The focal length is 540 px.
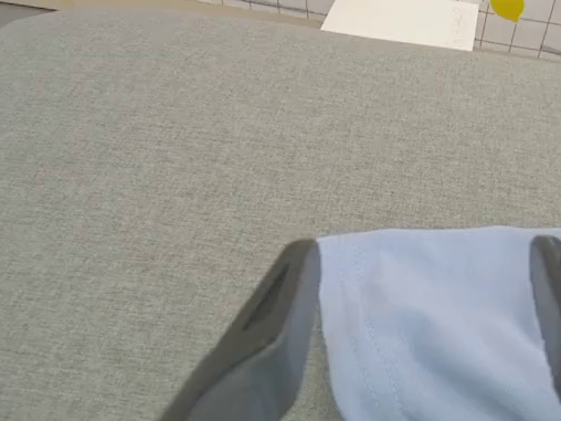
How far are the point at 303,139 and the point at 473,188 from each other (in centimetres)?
9.7

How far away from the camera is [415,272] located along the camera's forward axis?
221 mm

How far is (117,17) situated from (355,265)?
291mm

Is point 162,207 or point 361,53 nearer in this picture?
point 162,207

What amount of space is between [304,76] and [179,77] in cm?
7.6

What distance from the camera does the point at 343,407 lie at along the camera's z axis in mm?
193

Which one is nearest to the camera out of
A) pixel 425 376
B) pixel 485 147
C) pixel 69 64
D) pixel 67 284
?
pixel 425 376

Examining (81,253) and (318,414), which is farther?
(81,253)

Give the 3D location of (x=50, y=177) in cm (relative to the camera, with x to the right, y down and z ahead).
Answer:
(-11.4, -1.7, 30.4)

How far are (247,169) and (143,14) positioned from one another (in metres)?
0.20

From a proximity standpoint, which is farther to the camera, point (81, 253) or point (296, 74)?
point (296, 74)

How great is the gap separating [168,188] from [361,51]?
0.548ft

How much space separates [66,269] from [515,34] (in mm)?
780

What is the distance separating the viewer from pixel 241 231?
0.26 metres

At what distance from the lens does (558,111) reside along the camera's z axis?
1.002ft

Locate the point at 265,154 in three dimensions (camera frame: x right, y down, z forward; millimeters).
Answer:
(-7, -31, 296)

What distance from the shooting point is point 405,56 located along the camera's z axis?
35.9 cm

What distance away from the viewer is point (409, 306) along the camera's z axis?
20.3 centimetres

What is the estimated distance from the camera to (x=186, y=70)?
0.36 metres

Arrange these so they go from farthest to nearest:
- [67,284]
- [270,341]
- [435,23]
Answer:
[435,23] → [67,284] → [270,341]

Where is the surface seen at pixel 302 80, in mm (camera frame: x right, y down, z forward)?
(14, -82, 341)

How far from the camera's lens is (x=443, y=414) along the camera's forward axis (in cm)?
18.1

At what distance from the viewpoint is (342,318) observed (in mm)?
211
